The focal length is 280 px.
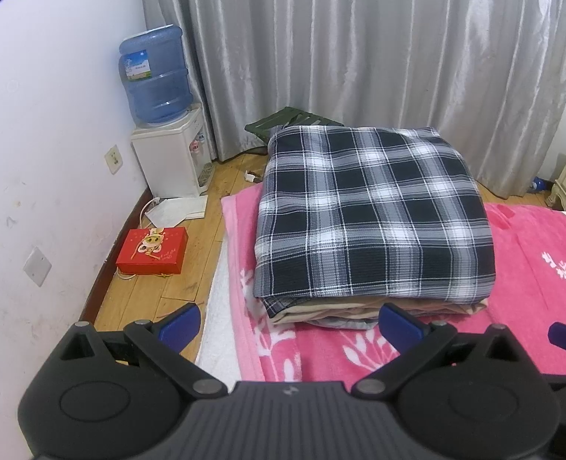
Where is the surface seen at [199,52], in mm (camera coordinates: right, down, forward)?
(-409, -868, 1099)

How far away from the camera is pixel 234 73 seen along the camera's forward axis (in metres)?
1.208

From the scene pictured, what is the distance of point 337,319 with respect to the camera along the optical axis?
27.5cm

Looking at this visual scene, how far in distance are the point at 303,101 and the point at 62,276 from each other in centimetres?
129.5

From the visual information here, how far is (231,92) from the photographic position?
1266 millimetres

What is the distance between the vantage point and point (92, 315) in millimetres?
898

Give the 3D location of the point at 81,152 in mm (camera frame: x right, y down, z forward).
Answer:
(-821, -321, 870)

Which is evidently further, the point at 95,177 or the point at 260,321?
the point at 95,177

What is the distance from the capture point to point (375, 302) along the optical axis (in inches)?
10.12

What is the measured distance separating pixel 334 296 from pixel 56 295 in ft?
3.361

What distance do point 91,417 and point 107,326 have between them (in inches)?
44.24

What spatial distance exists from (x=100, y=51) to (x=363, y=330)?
137.1cm

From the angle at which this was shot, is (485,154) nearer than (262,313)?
No

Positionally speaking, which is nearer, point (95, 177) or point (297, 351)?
point (297, 351)

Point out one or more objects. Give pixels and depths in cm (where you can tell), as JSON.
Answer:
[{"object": "red box", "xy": [152, 251], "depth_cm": 101.8}, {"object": "folded black-and-white plaid garment", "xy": [373, 217], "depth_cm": 28.3}, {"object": "water dispenser", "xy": [169, 158]}]

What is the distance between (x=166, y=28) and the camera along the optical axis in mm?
911

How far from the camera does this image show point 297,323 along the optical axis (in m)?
0.283

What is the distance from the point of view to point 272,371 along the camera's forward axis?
250mm
